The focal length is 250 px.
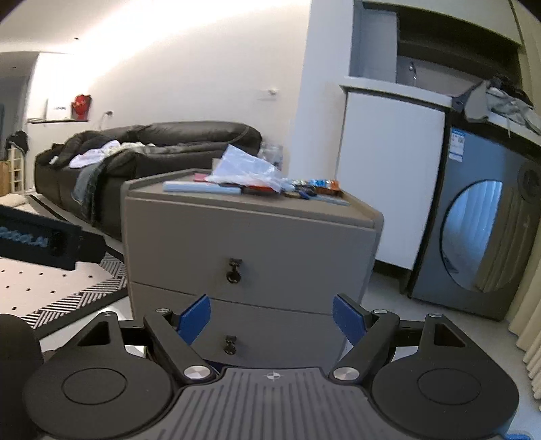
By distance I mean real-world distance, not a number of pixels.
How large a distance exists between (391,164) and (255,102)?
4.236 ft

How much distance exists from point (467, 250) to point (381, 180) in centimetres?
51.0

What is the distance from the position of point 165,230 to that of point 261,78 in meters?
1.85

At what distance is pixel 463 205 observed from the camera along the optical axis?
0.82 meters

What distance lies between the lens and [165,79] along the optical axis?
211.9cm

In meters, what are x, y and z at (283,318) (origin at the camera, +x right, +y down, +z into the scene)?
(0.021, 0.133, 0.414)

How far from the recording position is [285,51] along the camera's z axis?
62.27 inches

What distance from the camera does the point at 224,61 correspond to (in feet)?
5.92

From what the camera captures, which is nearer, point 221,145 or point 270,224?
point 270,224

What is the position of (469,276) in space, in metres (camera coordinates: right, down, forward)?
(0.896, 0.163, 0.873)

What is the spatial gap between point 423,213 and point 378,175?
26.5 centimetres

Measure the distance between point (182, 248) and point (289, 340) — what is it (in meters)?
0.25

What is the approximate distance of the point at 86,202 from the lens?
111.6cm

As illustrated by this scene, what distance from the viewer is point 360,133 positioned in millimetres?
1006

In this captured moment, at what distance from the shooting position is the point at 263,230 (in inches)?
14.60

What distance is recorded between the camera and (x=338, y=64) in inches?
40.49

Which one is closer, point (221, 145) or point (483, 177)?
point (483, 177)

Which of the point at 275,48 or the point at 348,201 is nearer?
the point at 348,201

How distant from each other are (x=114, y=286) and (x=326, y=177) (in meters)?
1.10

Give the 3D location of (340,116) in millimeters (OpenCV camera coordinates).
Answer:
(343, -613, 1115)

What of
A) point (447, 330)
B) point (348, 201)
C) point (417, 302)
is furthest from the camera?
point (417, 302)

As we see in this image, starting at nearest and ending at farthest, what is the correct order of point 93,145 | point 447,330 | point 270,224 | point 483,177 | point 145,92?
point 447,330 < point 270,224 < point 483,177 < point 93,145 < point 145,92

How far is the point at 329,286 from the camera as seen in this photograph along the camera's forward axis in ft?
1.29
